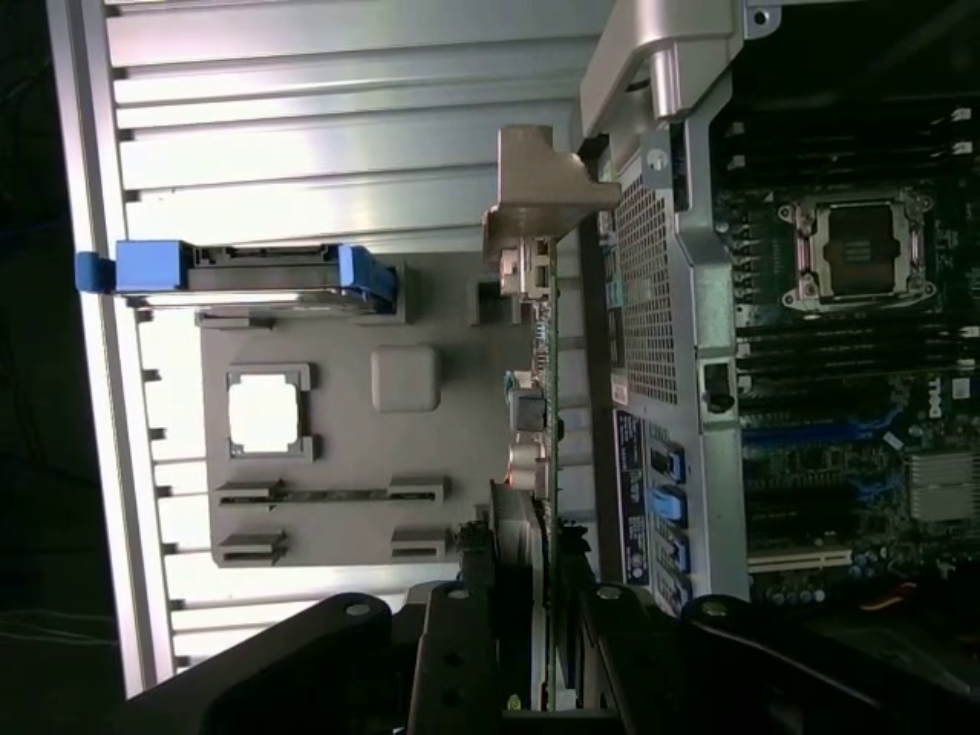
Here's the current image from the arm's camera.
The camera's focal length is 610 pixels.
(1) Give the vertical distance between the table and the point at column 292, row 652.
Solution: 12.6 inches.
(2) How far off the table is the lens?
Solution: 15.9 inches.
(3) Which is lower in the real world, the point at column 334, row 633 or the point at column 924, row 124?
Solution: The point at column 924, row 124.
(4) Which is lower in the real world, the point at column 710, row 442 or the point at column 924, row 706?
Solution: The point at column 710, row 442.
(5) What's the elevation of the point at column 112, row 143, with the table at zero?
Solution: 0.0 inches.
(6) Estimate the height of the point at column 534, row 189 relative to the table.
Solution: 11.0 inches.
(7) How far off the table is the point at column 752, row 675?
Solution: 12.4 inches.
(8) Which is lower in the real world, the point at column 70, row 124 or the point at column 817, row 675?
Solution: The point at column 70, row 124.
